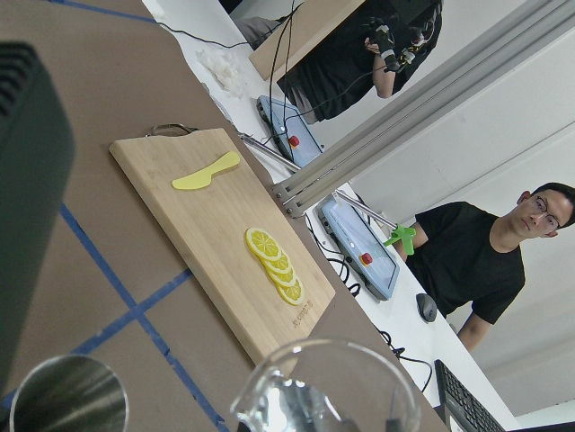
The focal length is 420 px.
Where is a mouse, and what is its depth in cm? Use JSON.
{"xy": [426, 303], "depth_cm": 129.0}
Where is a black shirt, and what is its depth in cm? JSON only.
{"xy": [458, 267], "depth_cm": 171.0}
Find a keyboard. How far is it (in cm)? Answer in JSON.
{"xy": [472, 416], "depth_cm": 110.3}
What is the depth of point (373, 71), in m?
1.527
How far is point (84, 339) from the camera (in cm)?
34.3
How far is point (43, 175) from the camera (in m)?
0.131
